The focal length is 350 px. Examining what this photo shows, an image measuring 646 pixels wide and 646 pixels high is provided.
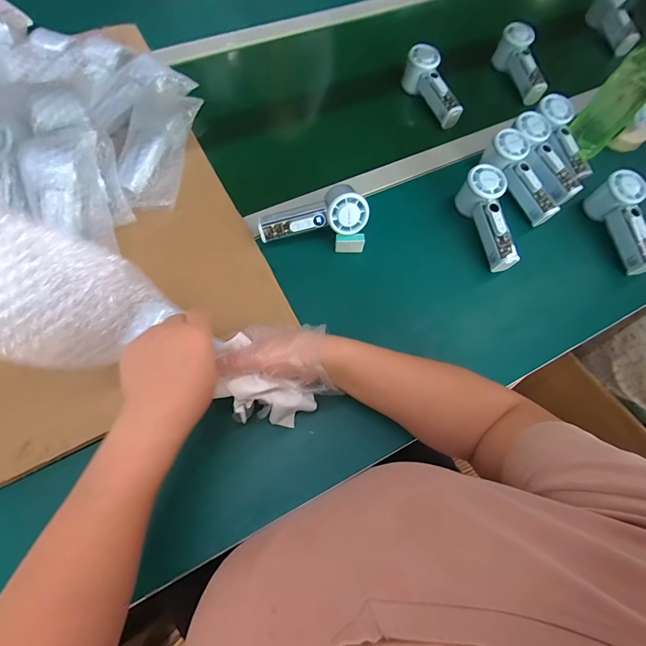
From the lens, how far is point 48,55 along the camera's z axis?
21.56 inches

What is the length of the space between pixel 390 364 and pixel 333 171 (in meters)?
1.25

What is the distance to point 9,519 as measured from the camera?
16.00 inches

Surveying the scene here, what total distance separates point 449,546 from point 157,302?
1.105ft

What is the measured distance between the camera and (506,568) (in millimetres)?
198

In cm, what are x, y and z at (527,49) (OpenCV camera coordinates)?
(37.5, -50.1, 64.3)

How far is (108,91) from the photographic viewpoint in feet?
1.78

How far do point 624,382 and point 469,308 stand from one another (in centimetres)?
49.9

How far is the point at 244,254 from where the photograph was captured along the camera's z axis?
0.50 m

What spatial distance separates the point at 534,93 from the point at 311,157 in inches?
35.67

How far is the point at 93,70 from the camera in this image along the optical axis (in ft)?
1.84

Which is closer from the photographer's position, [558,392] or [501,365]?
[501,365]

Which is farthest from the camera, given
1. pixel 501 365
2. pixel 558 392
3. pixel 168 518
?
pixel 558 392

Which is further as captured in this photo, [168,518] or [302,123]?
[302,123]

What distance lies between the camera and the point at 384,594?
20.8 centimetres

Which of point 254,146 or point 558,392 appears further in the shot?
point 254,146

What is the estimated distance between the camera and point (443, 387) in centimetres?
37.6

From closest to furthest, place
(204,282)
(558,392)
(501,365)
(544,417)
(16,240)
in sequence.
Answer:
(16,240) < (544,417) < (204,282) < (501,365) < (558,392)

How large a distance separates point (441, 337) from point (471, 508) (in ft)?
1.35

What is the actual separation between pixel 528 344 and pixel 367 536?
42.7cm

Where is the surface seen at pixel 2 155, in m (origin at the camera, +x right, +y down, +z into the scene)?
(-0.391, -0.204, 0.429)

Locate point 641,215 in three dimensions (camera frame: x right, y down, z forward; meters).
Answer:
(0.461, -0.156, 0.507)

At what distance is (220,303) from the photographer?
1.603 feet
